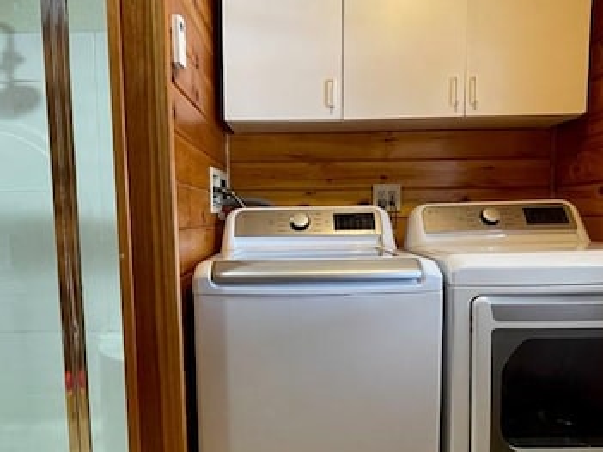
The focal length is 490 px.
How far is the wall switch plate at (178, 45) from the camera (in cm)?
131.0
